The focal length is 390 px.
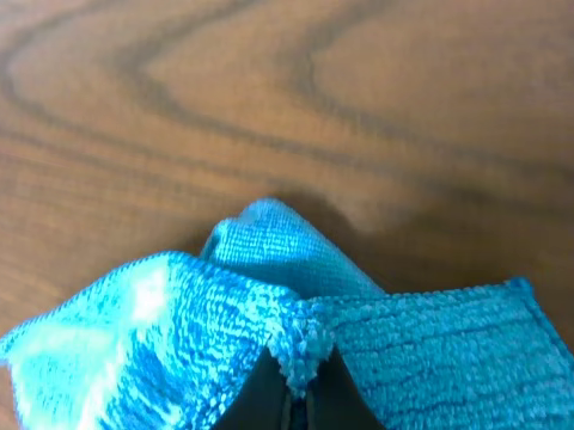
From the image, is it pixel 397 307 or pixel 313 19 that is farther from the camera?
pixel 313 19

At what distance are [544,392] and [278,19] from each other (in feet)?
0.517

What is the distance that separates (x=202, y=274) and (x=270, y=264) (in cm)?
2.5

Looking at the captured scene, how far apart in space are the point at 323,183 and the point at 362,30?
2.32 inches

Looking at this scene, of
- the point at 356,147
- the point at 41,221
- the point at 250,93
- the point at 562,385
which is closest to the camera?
the point at 562,385

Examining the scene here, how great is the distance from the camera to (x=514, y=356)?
103mm

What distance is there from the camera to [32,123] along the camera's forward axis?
0.221 metres

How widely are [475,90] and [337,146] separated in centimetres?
4.8

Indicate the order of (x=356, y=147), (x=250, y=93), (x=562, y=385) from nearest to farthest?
1. (x=562, y=385)
2. (x=356, y=147)
3. (x=250, y=93)

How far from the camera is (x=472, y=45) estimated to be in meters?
0.125

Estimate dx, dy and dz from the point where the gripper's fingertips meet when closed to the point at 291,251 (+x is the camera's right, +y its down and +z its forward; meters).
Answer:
(-0.001, -0.022, 0.038)

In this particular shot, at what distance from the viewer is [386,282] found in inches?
4.94

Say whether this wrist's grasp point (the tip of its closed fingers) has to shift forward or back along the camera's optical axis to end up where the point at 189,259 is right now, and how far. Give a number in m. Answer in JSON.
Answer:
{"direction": "forward", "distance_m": 0.048}

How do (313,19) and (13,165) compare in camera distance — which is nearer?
(313,19)

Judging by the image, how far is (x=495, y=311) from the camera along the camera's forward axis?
0.350ft

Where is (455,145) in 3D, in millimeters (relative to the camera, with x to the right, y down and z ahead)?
(54, -22, 123)

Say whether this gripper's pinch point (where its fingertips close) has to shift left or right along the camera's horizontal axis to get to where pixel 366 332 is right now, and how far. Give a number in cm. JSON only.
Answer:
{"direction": "right", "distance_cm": 2.0}

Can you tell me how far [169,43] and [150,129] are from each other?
4.2cm

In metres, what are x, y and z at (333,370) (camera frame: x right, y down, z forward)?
(0.008, 0.028, 0.069)

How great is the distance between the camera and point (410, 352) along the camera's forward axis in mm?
106

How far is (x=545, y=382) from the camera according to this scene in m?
0.100

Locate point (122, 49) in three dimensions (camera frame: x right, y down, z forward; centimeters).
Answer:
(-8.3, -8.4, 19.7)

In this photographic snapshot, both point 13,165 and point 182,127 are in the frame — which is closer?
point 182,127

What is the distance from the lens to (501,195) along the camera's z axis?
0.377 ft

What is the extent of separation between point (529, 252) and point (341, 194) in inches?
2.37

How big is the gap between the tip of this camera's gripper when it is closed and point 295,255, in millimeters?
42

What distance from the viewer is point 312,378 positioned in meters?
0.067
